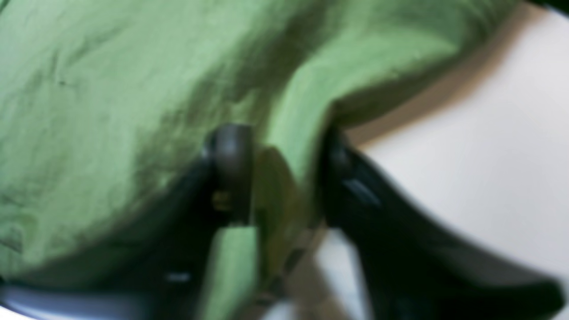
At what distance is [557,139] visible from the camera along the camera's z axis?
3.39 inches

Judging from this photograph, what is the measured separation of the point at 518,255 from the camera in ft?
0.296

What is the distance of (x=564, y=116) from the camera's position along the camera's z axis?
0.280 feet

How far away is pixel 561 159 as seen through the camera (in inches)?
3.37

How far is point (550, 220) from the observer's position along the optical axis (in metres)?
0.087

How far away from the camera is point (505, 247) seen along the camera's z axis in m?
0.092

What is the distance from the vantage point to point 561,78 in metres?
0.086

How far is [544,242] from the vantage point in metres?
0.087
